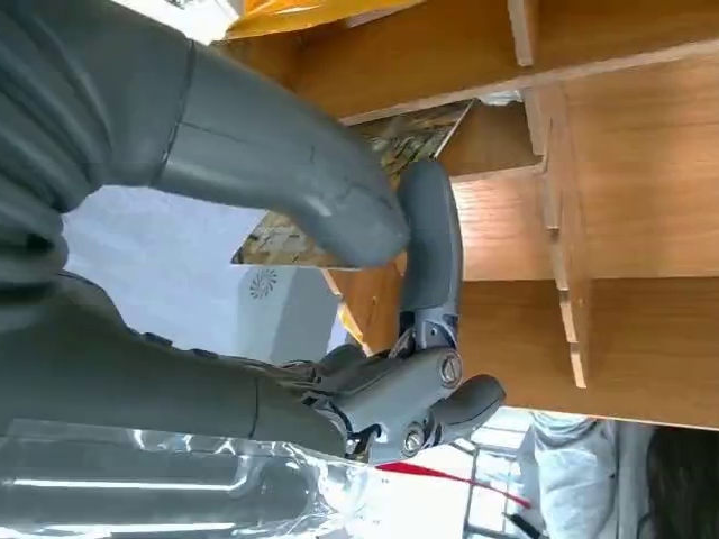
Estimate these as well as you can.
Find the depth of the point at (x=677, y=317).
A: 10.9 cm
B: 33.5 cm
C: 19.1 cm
C

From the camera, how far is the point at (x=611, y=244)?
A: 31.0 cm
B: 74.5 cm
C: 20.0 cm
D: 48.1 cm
C

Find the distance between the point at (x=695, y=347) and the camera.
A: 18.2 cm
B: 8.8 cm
A

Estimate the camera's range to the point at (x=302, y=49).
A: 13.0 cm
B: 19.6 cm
B

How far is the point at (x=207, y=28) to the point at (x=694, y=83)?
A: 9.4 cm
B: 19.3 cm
B

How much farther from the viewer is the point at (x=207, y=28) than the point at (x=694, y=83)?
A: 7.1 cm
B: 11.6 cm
A

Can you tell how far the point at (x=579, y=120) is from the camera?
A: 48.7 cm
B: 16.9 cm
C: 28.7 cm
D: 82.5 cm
B

